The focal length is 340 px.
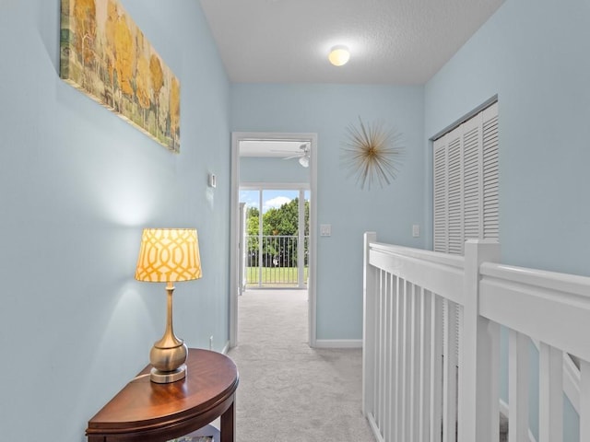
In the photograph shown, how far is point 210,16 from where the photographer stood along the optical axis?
2.36 metres

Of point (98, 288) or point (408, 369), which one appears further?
point (408, 369)

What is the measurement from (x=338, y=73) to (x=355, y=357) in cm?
264

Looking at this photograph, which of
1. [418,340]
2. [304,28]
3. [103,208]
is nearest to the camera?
[103,208]

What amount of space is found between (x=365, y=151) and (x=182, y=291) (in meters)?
2.33

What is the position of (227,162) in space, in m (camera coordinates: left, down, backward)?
(0.65, -0.56, -3.25)

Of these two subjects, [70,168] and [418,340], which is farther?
[418,340]

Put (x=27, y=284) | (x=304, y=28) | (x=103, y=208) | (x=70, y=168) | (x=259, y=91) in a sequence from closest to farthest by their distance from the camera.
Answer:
(x=27, y=284) → (x=70, y=168) → (x=103, y=208) → (x=304, y=28) → (x=259, y=91)

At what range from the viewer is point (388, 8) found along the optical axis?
226 centimetres

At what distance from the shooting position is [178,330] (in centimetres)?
180

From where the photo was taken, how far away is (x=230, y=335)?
332 centimetres

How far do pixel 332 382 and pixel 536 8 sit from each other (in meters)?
2.68

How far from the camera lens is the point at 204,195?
2348mm

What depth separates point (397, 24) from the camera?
243 centimetres

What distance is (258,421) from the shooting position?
207cm

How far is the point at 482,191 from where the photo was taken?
8.06ft

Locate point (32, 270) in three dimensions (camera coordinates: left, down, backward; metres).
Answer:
(0.58, 0.11, -0.75)

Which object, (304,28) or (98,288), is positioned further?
(304,28)

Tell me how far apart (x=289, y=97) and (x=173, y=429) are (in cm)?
309

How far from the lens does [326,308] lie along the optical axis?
11.2ft

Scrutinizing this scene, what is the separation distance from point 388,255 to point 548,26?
4.75ft

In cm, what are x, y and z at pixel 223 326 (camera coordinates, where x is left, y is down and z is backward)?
(64, 95, -307)

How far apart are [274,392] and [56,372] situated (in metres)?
1.85
